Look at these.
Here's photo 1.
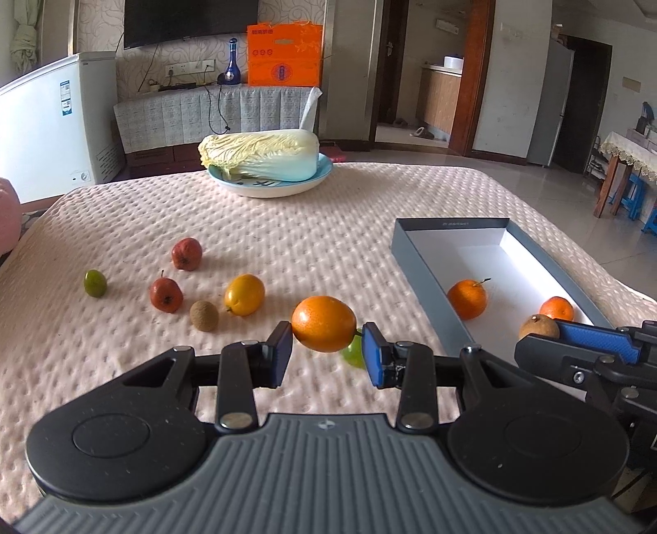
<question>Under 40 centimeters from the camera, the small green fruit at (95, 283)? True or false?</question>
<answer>True.</answer>
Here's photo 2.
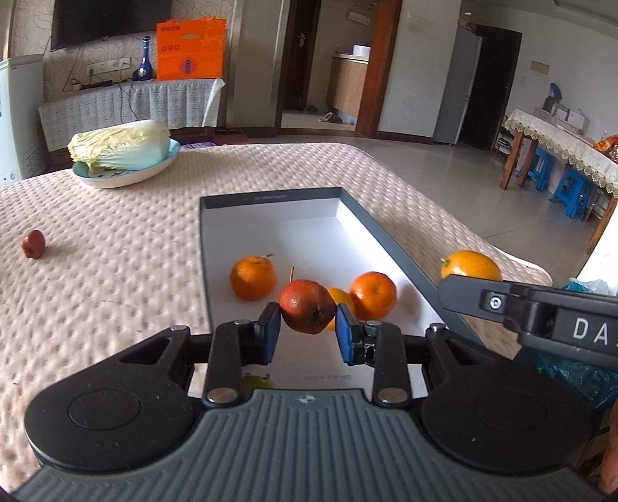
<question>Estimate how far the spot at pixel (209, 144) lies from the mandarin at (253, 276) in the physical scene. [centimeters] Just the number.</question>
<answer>164.4</answer>
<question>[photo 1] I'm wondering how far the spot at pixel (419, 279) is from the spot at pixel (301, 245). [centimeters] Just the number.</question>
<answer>14.1</answer>
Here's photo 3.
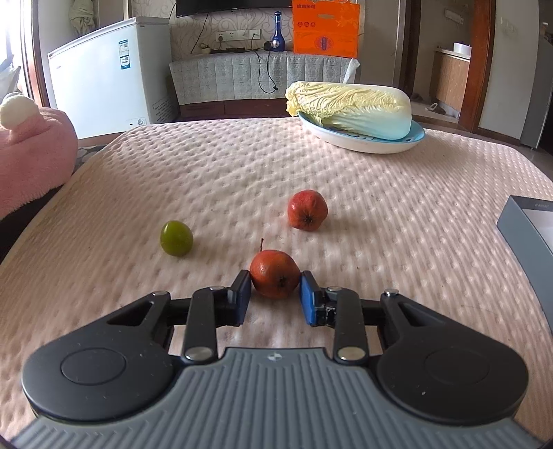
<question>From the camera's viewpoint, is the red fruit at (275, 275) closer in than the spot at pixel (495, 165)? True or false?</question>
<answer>True.</answer>
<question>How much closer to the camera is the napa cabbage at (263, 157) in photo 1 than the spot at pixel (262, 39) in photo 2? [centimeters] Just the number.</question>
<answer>126.1</answer>
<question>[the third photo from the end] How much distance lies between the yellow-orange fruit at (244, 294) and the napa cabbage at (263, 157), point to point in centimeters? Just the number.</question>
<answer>26.5</answer>
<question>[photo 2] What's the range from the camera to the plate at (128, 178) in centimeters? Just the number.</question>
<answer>36.1</answer>
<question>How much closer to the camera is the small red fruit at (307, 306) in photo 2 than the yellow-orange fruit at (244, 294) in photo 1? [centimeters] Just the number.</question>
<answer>10.5</answer>
